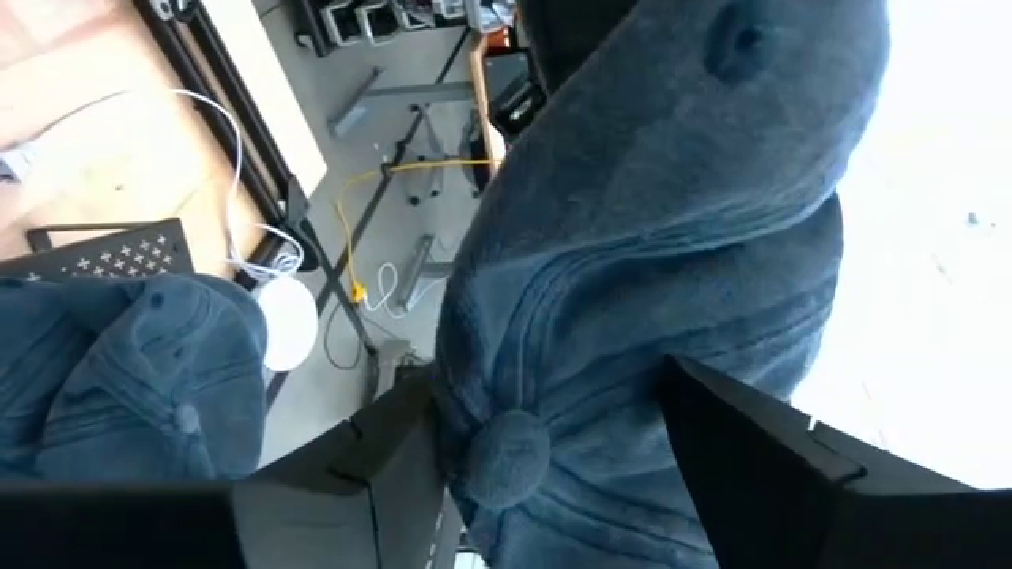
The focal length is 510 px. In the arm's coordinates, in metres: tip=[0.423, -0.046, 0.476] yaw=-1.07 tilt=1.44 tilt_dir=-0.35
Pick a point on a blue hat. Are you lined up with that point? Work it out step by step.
Blue hat: pixel (652, 247)
Going straight down, the gripper lands at: (557, 374)
Offset right in the image ≈ -0.021 m (as if seen from straight overhead; perspective puts the point's pixel right of the landing spot)
Offset up in the image ≈ 0.018 m
Image right, in the arm's axes = (cos(yaw), sin(yaw)) = (cos(-1.07), sin(-1.07)) = (0.480, -0.877)
Image up, in the arm's axes = (-sin(yaw), cos(yaw)) = (0.877, 0.480)
Move = offset right × image right + offset up × image up = -0.021 × (0.480, -0.877) + 0.018 × (0.877, 0.480) = (0.006, 0.027) m
New position = tip + move = (0.423, -0.046) + (0.006, 0.027) = (0.429, -0.019) m
Distance to move = √(0.006² + 0.027²) = 0.028 m
Lined up (within 0.02 m)? 0.028 ≥ 0.02, so no
